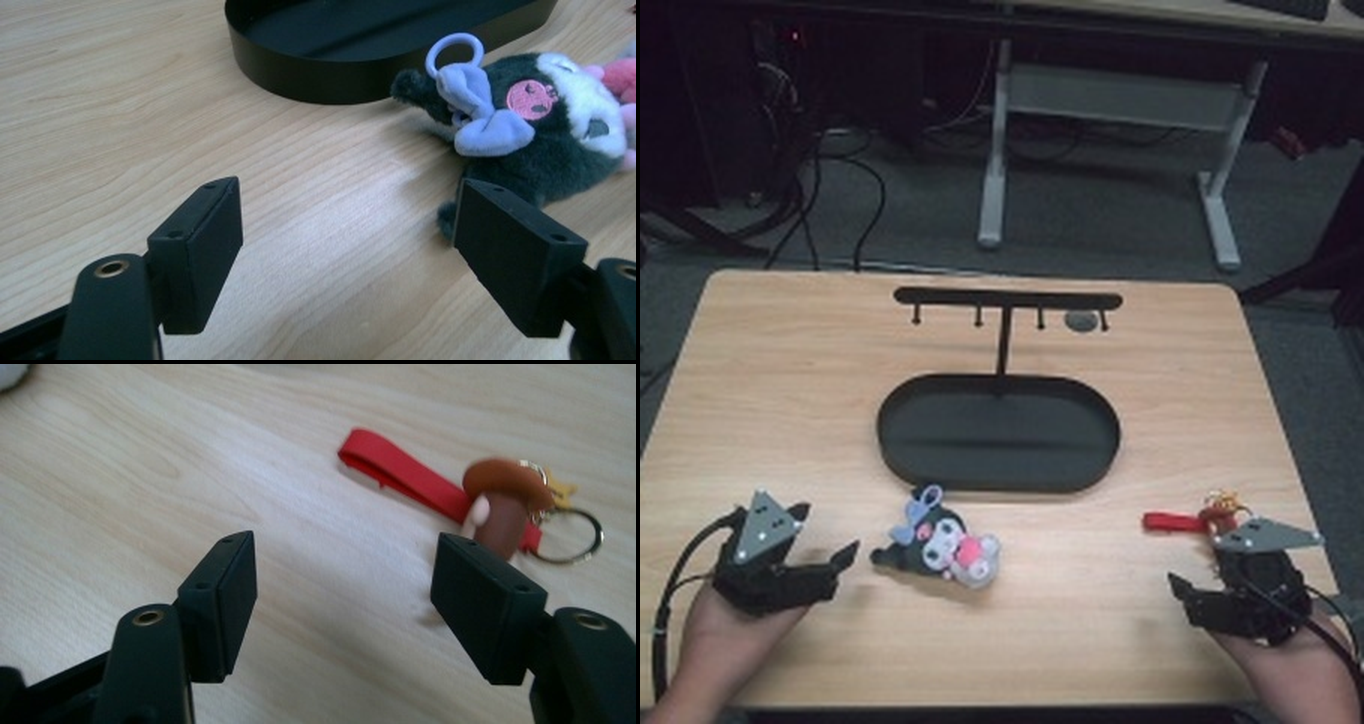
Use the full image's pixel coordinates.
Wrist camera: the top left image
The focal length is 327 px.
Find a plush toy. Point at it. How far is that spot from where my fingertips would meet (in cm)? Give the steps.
Where the fingertips would meet: pixel (346, 202), depth ≈ 11.4 cm
Plush toy: pixel (536, 128), depth ≈ 13.1 cm
Forward = object depth − fingertip depth = 13.1 − 11.4 = 1.7 cm
Right of the fingertips ≈ 7.9 cm
Down from the fingertips ≈ -2.9 cm
Distance = √(forward² + right² + down²) = √(1.7² + 7.9² + (-2.9)²) = 8.6 cm
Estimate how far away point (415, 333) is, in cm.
12.2
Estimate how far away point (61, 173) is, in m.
0.17
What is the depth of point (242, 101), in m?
0.21
